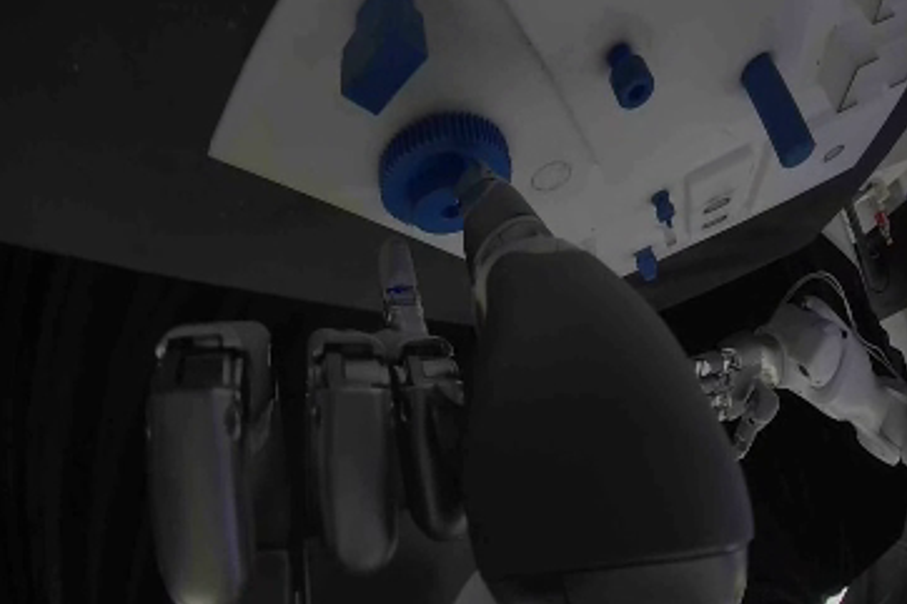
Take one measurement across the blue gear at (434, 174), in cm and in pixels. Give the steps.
True size ≈ 5.4 cm
Endpoints: (395, 217), (486, 121)
Apparent size = sqrt((486 - 395)^2 + (217 - 121)^2) = 132 px
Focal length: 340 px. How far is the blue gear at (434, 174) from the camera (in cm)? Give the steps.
Depth = focal length * true size / apparent size = 340 * 5.4 / 132 = 13.9 cm
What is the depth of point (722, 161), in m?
0.186
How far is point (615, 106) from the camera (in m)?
0.117
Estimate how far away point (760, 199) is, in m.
0.245
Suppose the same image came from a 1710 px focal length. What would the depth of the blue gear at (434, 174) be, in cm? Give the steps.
Depth = focal length * true size / apparent size = 1710 * 5.4 / 132 = 70.0 cm
